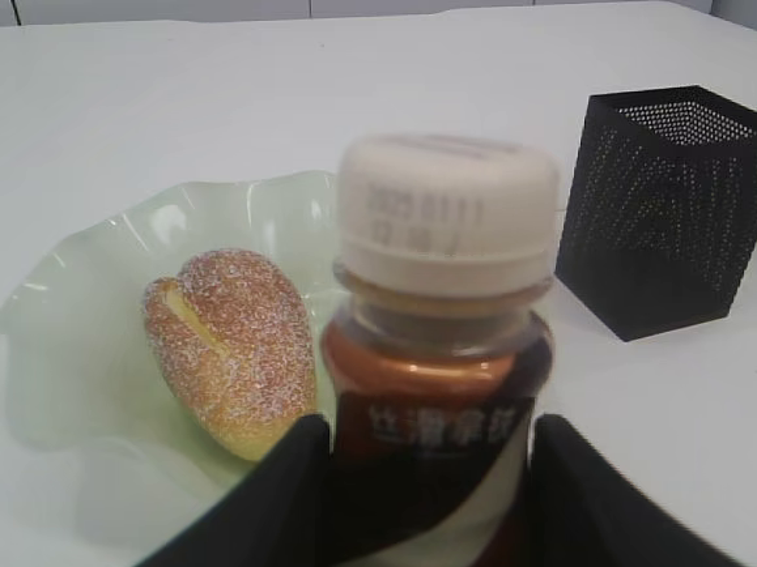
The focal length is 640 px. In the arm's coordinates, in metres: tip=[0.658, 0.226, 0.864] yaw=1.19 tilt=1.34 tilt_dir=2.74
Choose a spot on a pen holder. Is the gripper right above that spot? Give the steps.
Pen holder: at (681, 166)
Spot straight below the gripper: (432, 461)
Error right in the picture ≈ 0.112 m
Error up in the picture ≈ 0.185 m
Picture right, in the arm's axes = (cos(yaw), sin(yaw)) = (cos(1.19), sin(1.19)) = (0.372, 0.928)
Picture up, in the arm's axes = (-sin(yaw), cos(yaw)) = (-0.928, 0.372)
Move = error right × picture right + error up × picture up = 0.112 × (0.372, 0.928) + 0.185 × (-0.928, 0.372) = (-0.130, 0.173) m
New position = tip + move = (0.658, 0.226) + (-0.130, 0.173) = (0.528, 0.399) m
Length of the move = √((-0.130)² + 0.173²) = 0.216 m
Lined up (within 0.02 m)? 0.216 ≥ 0.02, so no
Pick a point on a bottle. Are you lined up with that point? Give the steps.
Bottle: at (437, 349)
Spot straight below the gripper: (432, 461)
Error right in the picture ≈ -0.003 m
Error up in the picture ≈ -0.009 m, after correcting for the viewing angle (in raw pixels, the point is above the landing spot)
Picture right, in the arm's axes = (cos(yaw), sin(yaw)) = (cos(1.19), sin(1.19)) = (0.372, 0.928)
Picture up, in the arm's axes = (-sin(yaw), cos(yaw)) = (-0.928, 0.372)
Move = error right × picture right + error up × picture up = -0.003 × (0.372, 0.928) + (-0.009) × (-0.928, 0.372) = (0.007, -0.006) m
New position = tip + move = (0.658, 0.226) + (0.007, -0.006) = (0.665, 0.220) m
Length of the move = √(0.007² + (-0.006)²) = 0.009 m
Lined up (within 0.02 m)? 0.009 < 0.02, so yes
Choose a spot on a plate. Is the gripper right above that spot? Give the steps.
Plate: at (114, 463)
Spot straight below the gripper: (432, 461)
Error right in the picture ≈ -0.117 m
Error up in the picture ≈ 0.093 m
Picture right, in the arm's axes = (cos(yaw), sin(yaw)) = (cos(1.19), sin(1.19)) = (0.372, 0.928)
Picture up, in the arm's axes = (-sin(yaw), cos(yaw)) = (-0.928, 0.372)
Move = error right × picture right + error up × picture up = -0.117 × (0.372, 0.928) + 0.093 × (-0.928, 0.372) = (-0.130, -0.074) m
New position = tip + move = (0.658, 0.226) + (-0.130, -0.074) = (0.528, 0.152) m
Length of the move = √((-0.130)² + (-0.074)²) = 0.150 m
Lined up (within 0.02 m)? 0.150 ≥ 0.02, so no
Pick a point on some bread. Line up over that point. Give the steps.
Bread: at (228, 332)
Spot straight below the gripper: (432, 461)
Error right in the picture ≈ -0.071 m
Error up in the picture ≈ 0.110 m
Picture right, in the arm's axes = (cos(yaw), sin(yaw)) = (cos(1.19), sin(1.19)) = (0.372, 0.928)
Picture up, in the arm's axes = (-sin(yaw), cos(yaw)) = (-0.928, 0.372)
Move = error right × picture right + error up × picture up = -0.071 × (0.372, 0.928) + 0.110 × (-0.928, 0.372) = (-0.128, -0.025) m
New position = tip + move = (0.658, 0.226) + (-0.128, -0.025) = (0.530, 0.201) m
Length of the move = √((-0.128)² + (-0.025)²) = 0.130 m
Lined up before the move (within 0.02 m)? 0.130 ≥ 0.02, so no
